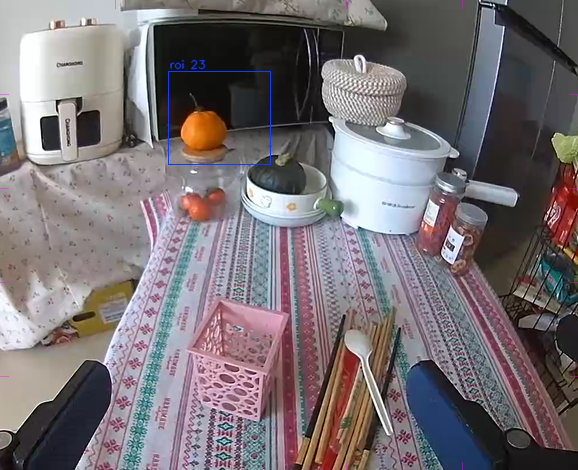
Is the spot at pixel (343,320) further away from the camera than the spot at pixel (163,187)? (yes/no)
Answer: No
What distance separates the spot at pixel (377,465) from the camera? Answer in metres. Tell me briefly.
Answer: About 0.30 meters.
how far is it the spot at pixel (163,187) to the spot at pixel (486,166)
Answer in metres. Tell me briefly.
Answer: 0.79 meters
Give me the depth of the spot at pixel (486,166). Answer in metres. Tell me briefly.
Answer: Around 0.79 meters.
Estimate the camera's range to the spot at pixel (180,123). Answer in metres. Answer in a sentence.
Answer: The camera is 0.68 meters from the spot at pixel (180,123).
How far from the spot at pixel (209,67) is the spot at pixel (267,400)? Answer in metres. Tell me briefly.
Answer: Somewhere around 0.61 meters.
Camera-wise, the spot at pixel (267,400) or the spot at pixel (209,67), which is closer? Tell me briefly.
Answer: The spot at pixel (267,400), it seems.
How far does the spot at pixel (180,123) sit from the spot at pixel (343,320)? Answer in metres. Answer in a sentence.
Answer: It's about 0.50 meters.
